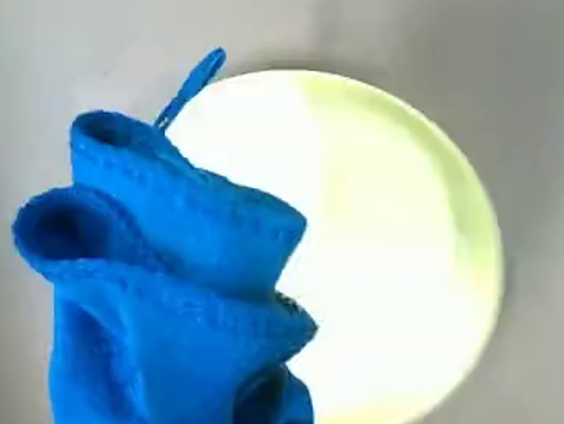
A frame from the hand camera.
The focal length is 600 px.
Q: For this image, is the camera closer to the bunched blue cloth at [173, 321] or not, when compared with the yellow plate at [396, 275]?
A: yes
